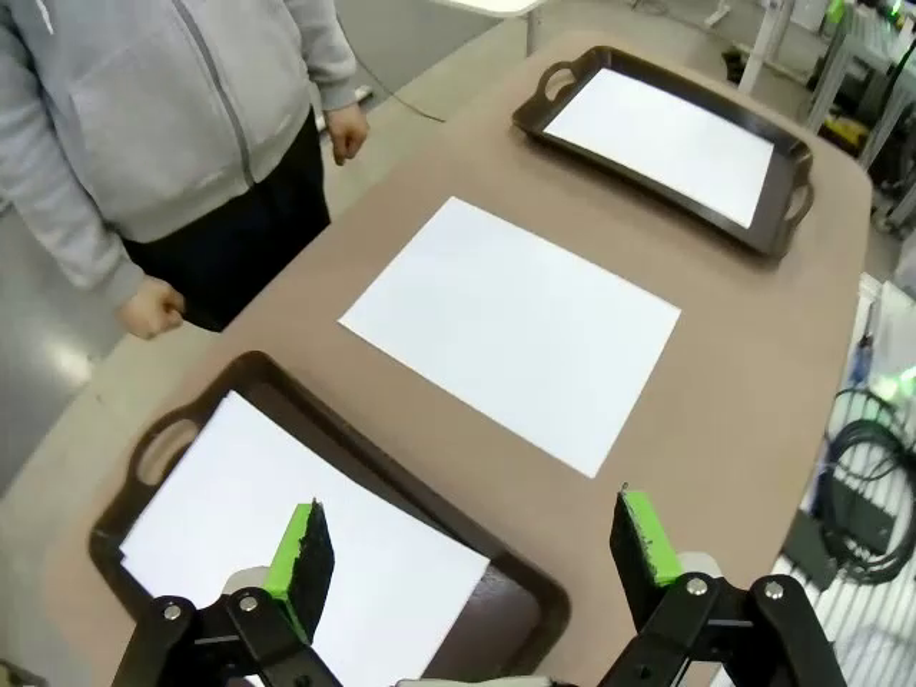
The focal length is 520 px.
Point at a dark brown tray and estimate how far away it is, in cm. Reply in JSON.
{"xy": [513, 619], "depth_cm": 38.9}
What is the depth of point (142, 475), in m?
0.444
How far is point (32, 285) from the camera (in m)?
1.708
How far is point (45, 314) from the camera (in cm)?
163.6
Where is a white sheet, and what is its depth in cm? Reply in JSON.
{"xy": [538, 337], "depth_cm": 51.5}
